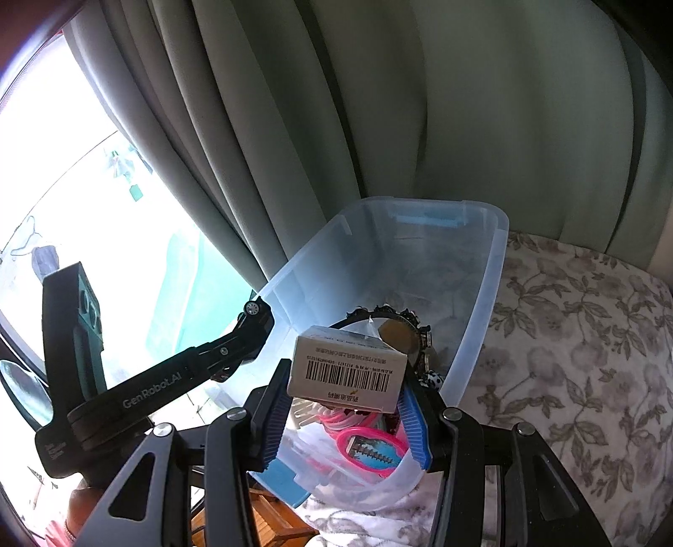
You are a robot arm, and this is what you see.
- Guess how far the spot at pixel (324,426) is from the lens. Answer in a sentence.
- The depth of the spot at pixel (324,426) is 23.1 cm.
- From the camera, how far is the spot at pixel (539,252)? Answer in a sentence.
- The spot at pixel (539,252) sits 36.9 cm from the camera.
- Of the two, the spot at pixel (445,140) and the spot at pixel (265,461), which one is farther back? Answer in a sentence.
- Of the spot at pixel (445,140) and the spot at pixel (265,461), the one sitting further away is the spot at pixel (445,140).
